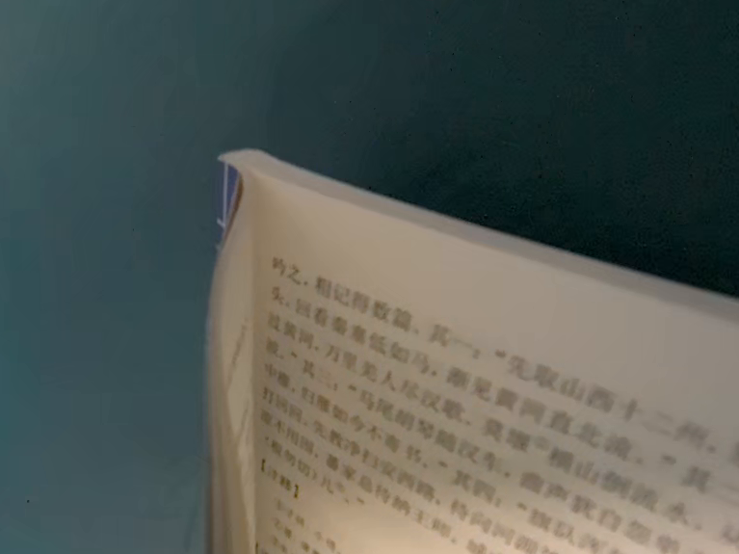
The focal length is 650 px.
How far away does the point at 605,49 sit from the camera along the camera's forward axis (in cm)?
11.6

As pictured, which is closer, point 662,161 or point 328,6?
point 662,161

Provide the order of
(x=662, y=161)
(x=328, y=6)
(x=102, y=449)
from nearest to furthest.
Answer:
(x=662, y=161) < (x=328, y=6) < (x=102, y=449)

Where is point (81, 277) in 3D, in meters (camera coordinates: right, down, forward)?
(-0.102, 0.000, 0.214)

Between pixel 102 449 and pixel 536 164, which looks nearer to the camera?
pixel 536 164

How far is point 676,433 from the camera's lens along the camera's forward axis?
11.5 cm

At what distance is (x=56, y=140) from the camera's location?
20.7cm

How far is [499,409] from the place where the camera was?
129mm

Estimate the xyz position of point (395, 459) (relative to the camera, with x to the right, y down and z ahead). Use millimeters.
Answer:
(4, 37, 144)

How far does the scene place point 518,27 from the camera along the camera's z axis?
122 mm

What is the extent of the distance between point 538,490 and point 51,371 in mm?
197

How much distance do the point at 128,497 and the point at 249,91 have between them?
15.1 centimetres

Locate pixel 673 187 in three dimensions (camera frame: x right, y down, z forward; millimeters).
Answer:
(43, -12, 115)

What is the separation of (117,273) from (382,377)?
10.5 centimetres

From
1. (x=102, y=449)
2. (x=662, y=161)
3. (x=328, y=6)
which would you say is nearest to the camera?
(x=662, y=161)

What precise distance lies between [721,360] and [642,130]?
3.4 centimetres

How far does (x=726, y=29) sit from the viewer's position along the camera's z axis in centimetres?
10.8

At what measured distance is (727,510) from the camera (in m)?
0.113

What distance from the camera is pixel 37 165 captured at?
0.712ft

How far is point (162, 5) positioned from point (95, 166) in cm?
5.5

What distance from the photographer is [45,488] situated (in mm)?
272

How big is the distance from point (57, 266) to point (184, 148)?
0.088 meters
